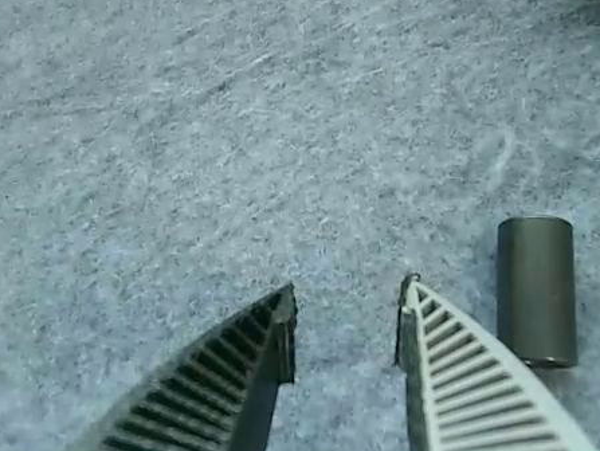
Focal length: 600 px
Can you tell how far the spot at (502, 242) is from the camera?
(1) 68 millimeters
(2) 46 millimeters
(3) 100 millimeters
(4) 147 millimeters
4

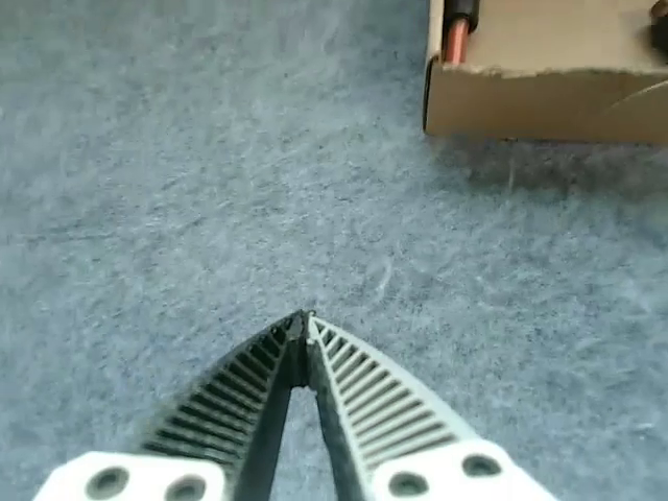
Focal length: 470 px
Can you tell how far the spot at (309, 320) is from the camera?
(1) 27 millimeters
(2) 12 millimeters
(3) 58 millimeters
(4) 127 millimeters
4

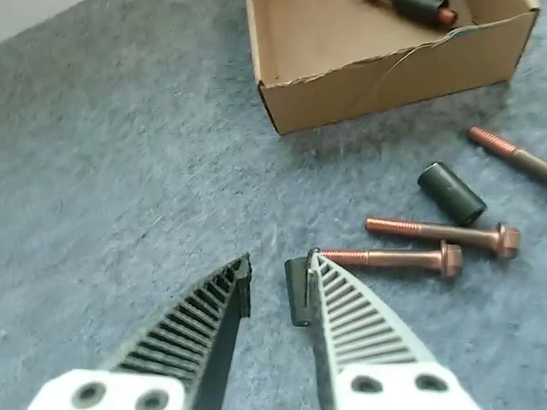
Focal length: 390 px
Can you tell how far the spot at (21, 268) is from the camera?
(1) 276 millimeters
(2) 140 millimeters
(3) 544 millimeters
1

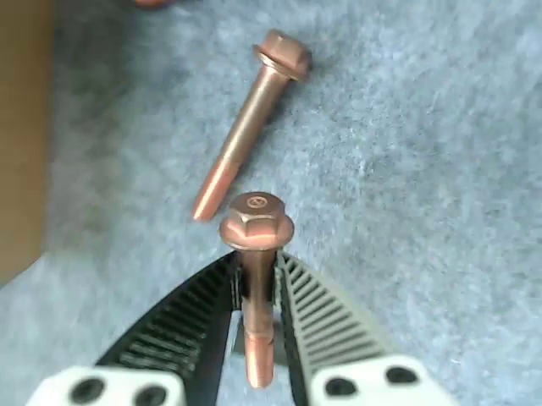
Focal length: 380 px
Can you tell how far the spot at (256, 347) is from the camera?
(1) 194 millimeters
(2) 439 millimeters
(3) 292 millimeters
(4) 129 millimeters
4

